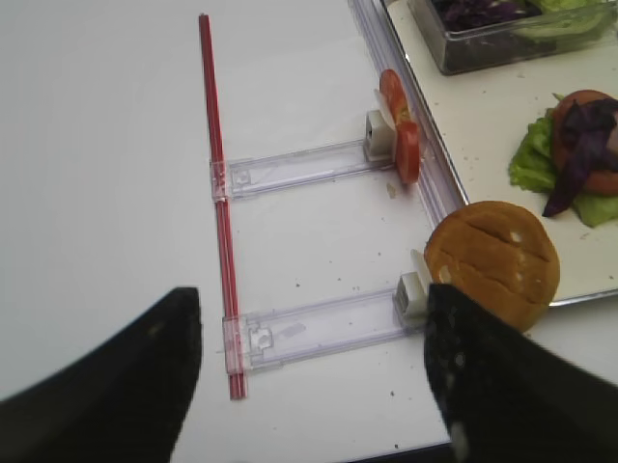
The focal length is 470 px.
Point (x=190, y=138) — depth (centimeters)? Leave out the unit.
42.8

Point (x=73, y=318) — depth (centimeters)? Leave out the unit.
34.6

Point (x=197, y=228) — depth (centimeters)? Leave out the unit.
37.8

